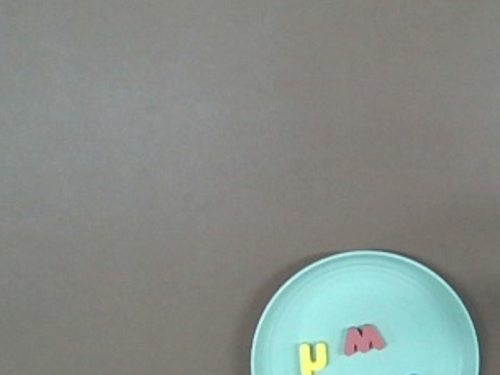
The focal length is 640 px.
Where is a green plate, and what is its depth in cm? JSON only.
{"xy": [374, 285], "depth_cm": 57.1}
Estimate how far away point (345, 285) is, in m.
0.571
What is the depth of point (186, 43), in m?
0.557
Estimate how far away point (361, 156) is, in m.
0.569
